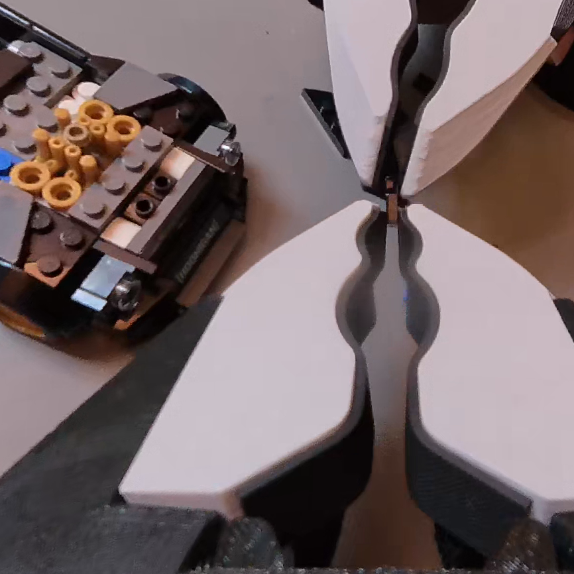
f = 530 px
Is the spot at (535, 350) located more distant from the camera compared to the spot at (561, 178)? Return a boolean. false
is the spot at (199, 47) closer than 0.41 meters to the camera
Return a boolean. true
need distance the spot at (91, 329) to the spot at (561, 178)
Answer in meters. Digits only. 0.194
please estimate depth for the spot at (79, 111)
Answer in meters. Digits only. 0.150
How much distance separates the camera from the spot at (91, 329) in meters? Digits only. 0.160
